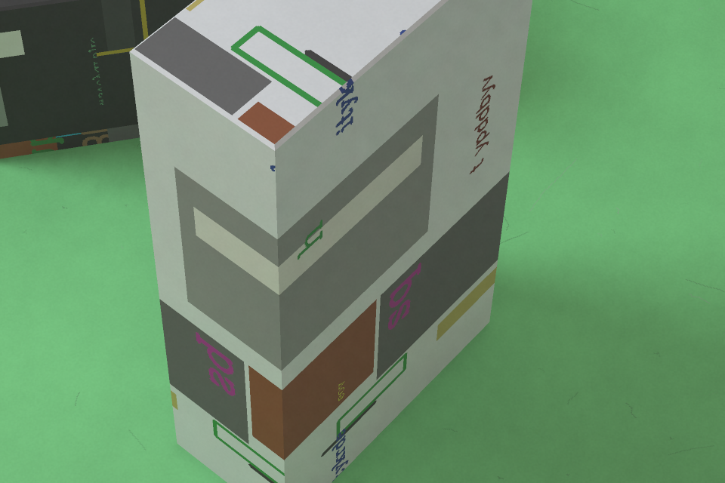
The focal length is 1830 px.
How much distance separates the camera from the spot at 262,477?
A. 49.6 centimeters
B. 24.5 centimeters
A. 49.6 centimeters
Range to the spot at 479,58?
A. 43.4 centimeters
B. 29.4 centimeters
A. 43.4 centimeters
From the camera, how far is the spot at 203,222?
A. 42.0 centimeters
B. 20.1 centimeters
A. 42.0 centimeters
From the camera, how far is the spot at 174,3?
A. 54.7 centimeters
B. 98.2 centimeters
A. 54.7 centimeters
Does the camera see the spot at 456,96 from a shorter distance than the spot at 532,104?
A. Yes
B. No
A. Yes
